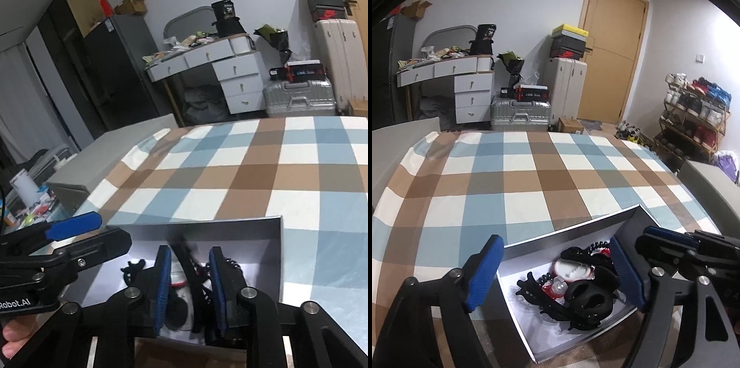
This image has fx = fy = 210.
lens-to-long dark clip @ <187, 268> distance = 17.4 cm
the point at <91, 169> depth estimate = 49.4 cm
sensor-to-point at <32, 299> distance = 7.5 cm
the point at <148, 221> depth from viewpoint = 30.5 cm
